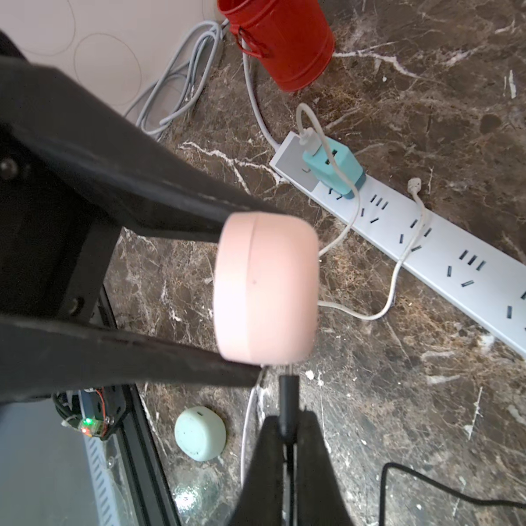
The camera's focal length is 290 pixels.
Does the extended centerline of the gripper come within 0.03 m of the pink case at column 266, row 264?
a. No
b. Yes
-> a
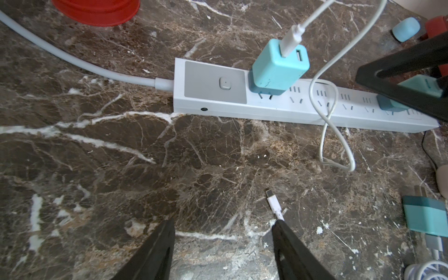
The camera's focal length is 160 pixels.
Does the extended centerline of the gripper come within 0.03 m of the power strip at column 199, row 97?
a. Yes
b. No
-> b
